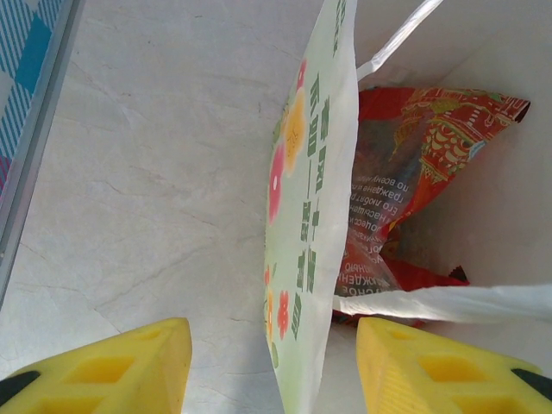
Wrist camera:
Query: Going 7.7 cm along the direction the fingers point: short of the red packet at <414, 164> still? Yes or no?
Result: Yes
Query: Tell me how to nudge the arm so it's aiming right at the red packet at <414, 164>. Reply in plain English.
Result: 8.7 cm right and 0.6 cm up to line up with the red packet at <414, 164>.
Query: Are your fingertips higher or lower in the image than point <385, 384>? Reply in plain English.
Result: The fingertips are higher in the image.
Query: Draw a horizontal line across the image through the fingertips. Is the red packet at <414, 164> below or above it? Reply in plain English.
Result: In the image, the red packet at <414, 164> is above the fingertips.
